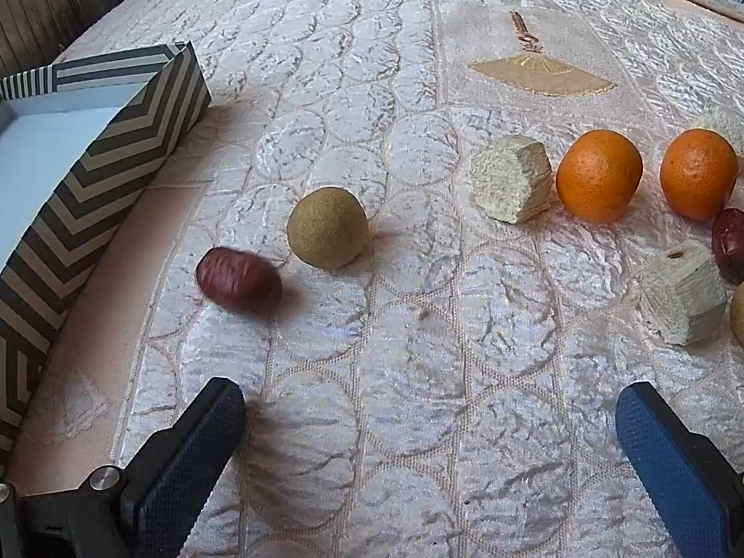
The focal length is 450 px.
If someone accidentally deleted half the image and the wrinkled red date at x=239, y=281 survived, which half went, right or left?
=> right
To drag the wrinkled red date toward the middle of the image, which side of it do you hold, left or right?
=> right
